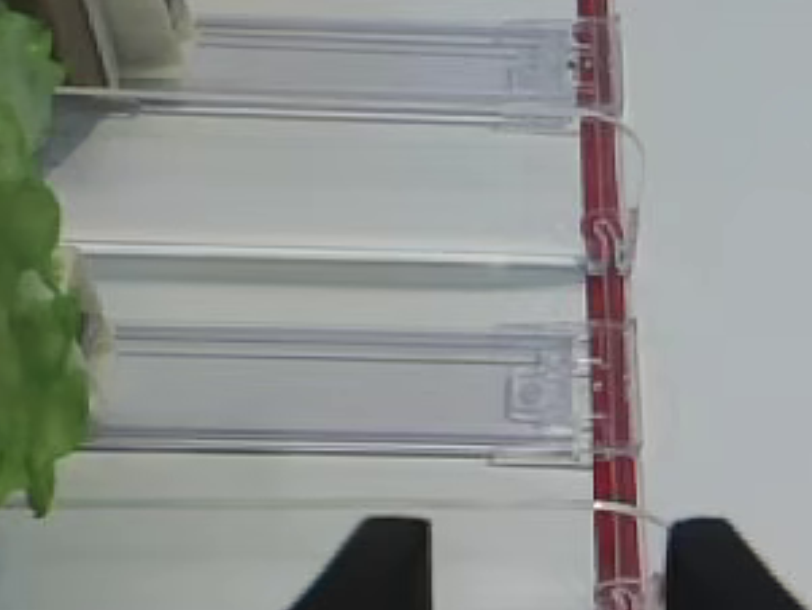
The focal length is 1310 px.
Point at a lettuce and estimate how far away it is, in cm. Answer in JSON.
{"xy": [14, 284], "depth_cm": 23.8}
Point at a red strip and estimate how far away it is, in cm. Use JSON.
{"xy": [605, 246], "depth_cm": 36.3}
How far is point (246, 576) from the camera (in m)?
0.299
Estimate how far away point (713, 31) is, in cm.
41.9
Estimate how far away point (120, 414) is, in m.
0.322
